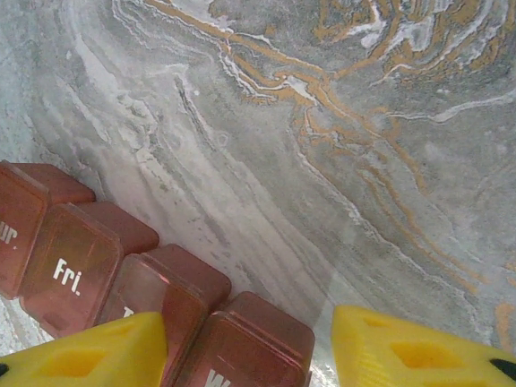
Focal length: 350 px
> Give me the longest visible dimension of the cap @ (84, 240).
Approx. 0.043 m.
